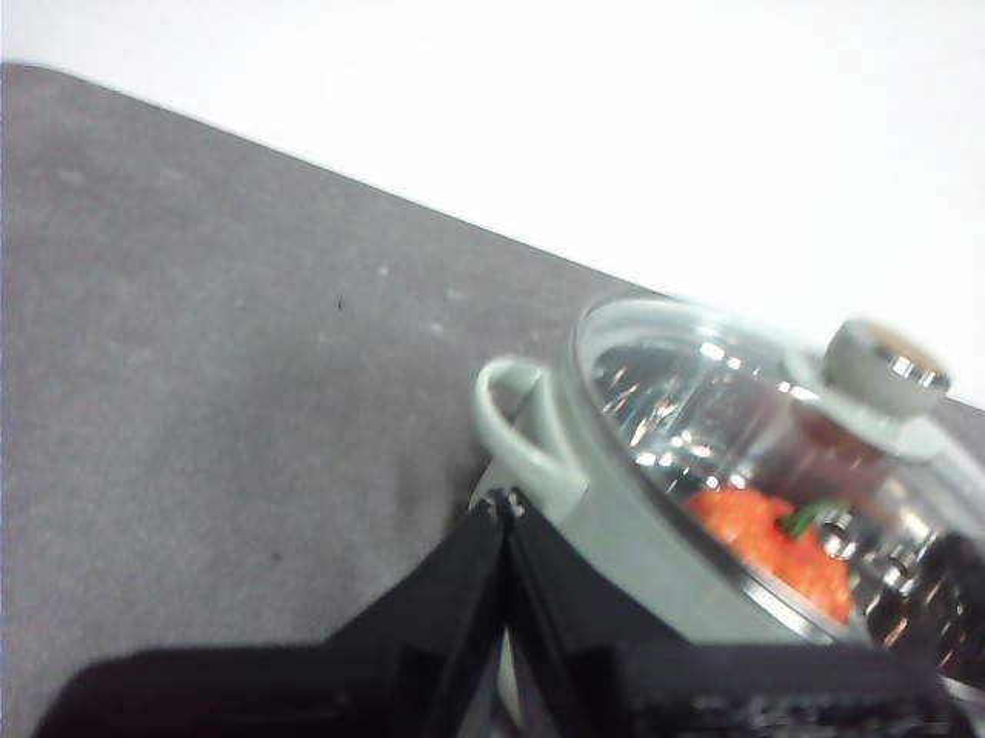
[request] Please tell me the depth of the metal-topped knob at (873, 362) as seen from the camera.
[reply] About 27.5 cm.
[request] What's the approach-axis offset to the lid at (850, 521) from the fingertips?
[reply] About 19.8 cm.
[request] Does the end effector need a leftward or rightward shift to align with the lid at (850, 521)?
[reply] Right.
[request] sideways offset the metal-topped knob at (873, 362) vs gripper
[reply] Right: 14.5 cm.
